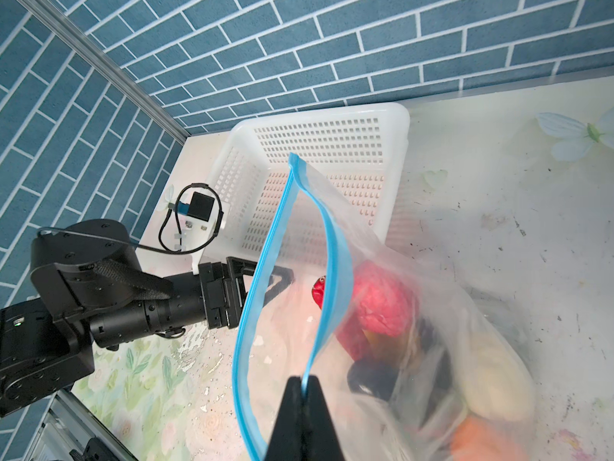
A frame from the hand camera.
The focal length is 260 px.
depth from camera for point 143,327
Close to 0.248 metres.

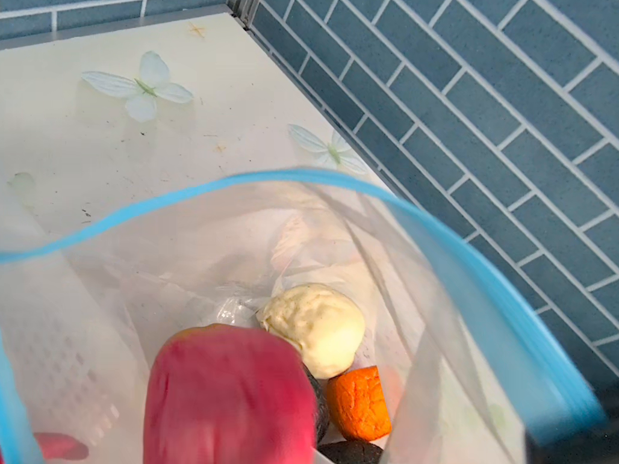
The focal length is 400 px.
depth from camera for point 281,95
Close to 0.556 metres.

